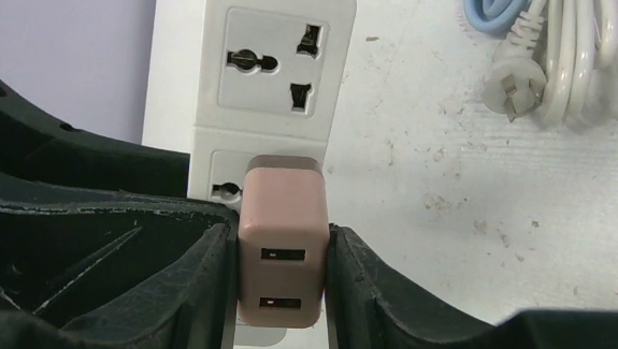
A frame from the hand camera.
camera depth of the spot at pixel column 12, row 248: 6.2 in.
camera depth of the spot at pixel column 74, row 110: 24.2 in.
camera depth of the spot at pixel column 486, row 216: 11.7 in.
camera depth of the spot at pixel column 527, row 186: 11.1 in.
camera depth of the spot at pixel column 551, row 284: 10.6 in.
